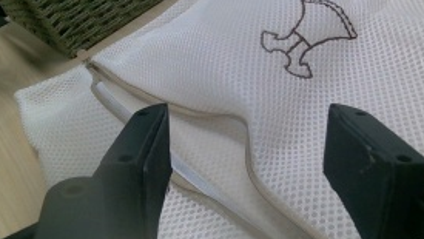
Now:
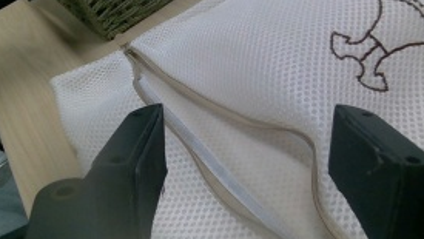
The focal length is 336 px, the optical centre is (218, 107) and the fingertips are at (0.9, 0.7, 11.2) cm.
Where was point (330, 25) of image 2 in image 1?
[261, 25]
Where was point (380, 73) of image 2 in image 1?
[304, 63]
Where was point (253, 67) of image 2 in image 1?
[198, 66]
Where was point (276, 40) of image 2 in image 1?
[217, 42]
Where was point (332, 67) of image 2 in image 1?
[262, 58]
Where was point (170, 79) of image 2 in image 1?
[127, 85]
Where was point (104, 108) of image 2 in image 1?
[66, 115]
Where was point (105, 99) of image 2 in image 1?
[68, 107]
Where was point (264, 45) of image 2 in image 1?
[209, 47]
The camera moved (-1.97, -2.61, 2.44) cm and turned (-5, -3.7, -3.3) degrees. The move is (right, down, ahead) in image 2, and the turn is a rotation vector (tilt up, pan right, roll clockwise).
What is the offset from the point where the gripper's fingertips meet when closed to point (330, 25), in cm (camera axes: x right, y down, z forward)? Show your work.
In image 1: (261, 25)
Lens distortion: small
Without the rotation = (261, 25) rotated by (5, 3.7, 3.3) degrees = (290, -5)
Disparity in x = 290 - 330 = -40 px
Pixels from centre = 290 - 218 = 72 px
Depth = (focal length * move right - pixels from centre * move ahead) / disparity = (336 * (-1.97) - 72 * 2.44) / (-40) = (-661.92 - 175.68) / (-40) = -837.6 / (-40) = 20.9 cm
Right of the camera = (x - centre x) * depth / focal length = (330 - 218) * 20.9 / 336 = 7.0 cm
Down from the camera = (y - centre y) * depth / focal length = (25 - 107) * 20.9 / 336 = -5.1 cm
From the fingertips = (right, down, depth) - fingertips = (7.0, -5.1, 20.9) - (0.9, 0.7, 11.2) = (6.1, -5.8, 9.7) cm
If I closed now, would that point be between the fingertips? no
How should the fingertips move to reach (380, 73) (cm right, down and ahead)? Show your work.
In image 1: (304, 63)
Lens distortion: small
Without the rotation = (304, 63) rotated by (5, 3.7, 3.3) degrees = (332, 37)
Disparity in x = 332 - 380 = -48 px
Pixels from centre = 332 - 218 = 114 px
Depth = (focal length * move right - pixels from centre * move ahead) / disparity = (336 * (-1.97) - 114 * 2.44) / (-48) = (-661.92 - 278.16) / (-48) = -940.08 / (-48) = 19.6 cm
Right of the camera = (x - centre x) * depth / focal length = (380 - 218) * 19.6 / 336 = 9.5 cm
Down from the camera = (y - centre y) * depth / focal length = (73 - 107) * 19.6 / 336 = -2.0 cm
From the fingertips = (right, down, depth) - fingertips = (9.5, -2.0, 19.6) - (0.9, 0.7, 11.2) = (8.6, -2.7, 8.4) cm
If I closed now, would that point be between the fingertips? no
